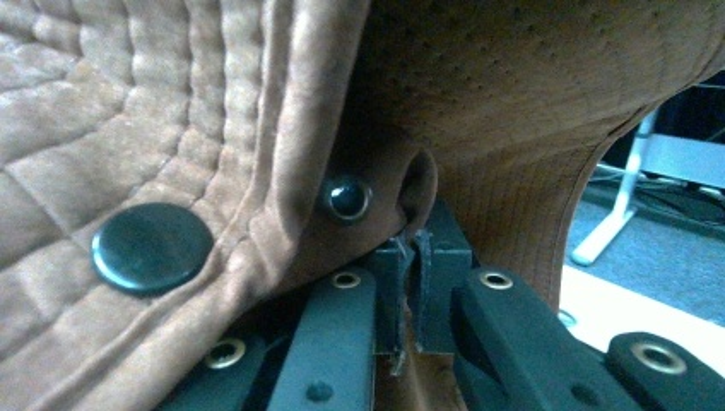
the small metal eyelet located at (x=346, y=199) distance from lens = 7.8 cm.
the surface at (x=460, y=315) camera depth = 7.7 cm.
shallower of the surface at (x=570, y=283) and the surface at (x=192, y=346) = The surface at (x=192, y=346).
the surface at (x=392, y=194) depth = 8.3 cm.
foreground pick, the surface at (x=288, y=309) vs the surface at (x=660, y=142) = The surface at (x=288, y=309).
the surface at (x=137, y=261) depth (from camera) = 6.0 cm.
the small metal eyelet located at (x=346, y=199) to the surface at (x=570, y=283) dist = 47.7 cm.
